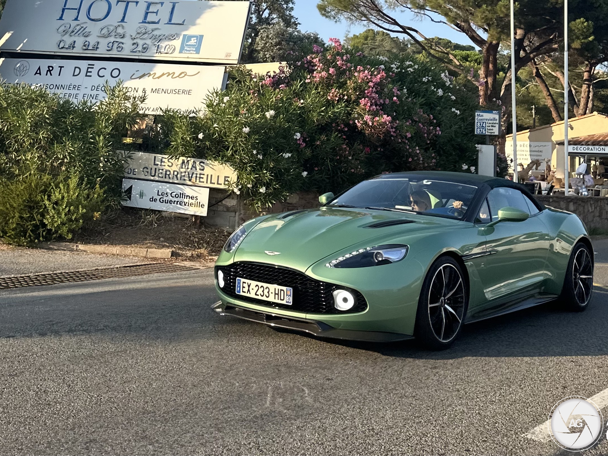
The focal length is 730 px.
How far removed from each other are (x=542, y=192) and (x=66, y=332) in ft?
79.8

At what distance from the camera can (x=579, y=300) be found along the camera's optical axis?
7.33 metres

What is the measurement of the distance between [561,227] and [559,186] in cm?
3469

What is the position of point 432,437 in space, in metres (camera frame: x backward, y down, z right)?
(-3.73, 1.07, 0.66)

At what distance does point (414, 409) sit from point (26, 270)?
6359 mm

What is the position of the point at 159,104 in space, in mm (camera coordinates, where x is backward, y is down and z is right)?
(-15948, -2702, -3155)

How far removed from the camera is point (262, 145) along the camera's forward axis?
11.7 meters

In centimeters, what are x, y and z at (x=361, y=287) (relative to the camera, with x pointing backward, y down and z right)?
(-492, 40, 39)

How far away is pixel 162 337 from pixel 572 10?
111 ft

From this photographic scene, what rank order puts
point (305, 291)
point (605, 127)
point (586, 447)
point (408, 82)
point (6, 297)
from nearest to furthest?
1. point (586, 447)
2. point (305, 291)
3. point (6, 297)
4. point (408, 82)
5. point (605, 127)

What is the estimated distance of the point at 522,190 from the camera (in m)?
7.36

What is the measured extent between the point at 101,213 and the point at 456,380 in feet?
26.7

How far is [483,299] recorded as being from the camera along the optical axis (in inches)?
232

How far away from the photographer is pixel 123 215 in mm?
12111

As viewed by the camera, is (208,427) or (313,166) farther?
(313,166)

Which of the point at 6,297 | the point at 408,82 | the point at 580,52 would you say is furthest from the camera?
the point at 580,52

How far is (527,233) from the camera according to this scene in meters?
6.63

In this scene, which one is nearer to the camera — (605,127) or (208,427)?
(208,427)

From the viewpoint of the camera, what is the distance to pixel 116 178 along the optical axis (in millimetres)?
12073

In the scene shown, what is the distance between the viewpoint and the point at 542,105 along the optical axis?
5925 centimetres

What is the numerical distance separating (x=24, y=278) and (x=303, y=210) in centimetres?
398

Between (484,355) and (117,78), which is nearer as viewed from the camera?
(484,355)

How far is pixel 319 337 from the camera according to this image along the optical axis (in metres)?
5.69
